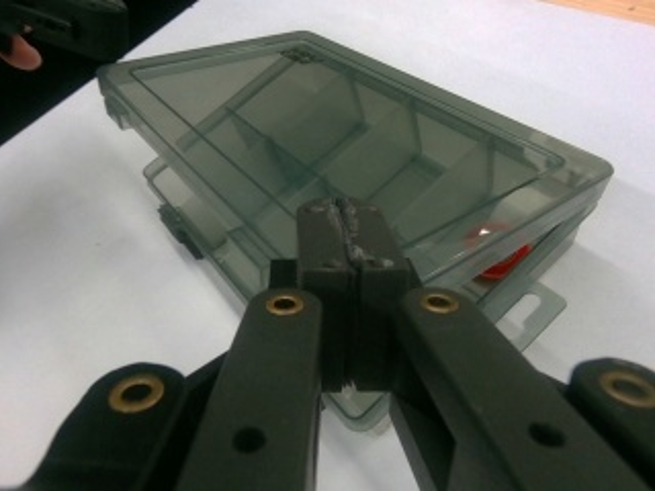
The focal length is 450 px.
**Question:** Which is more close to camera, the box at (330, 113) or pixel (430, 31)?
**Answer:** The box at (330, 113).

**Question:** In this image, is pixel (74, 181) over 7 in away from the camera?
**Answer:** Yes.

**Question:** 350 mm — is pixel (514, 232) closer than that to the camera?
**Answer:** Yes.

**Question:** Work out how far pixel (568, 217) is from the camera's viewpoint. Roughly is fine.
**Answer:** 18 cm.

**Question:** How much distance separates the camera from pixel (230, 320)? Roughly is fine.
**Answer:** 24 cm.

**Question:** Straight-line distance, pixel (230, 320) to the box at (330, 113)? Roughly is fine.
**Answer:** 14 cm.

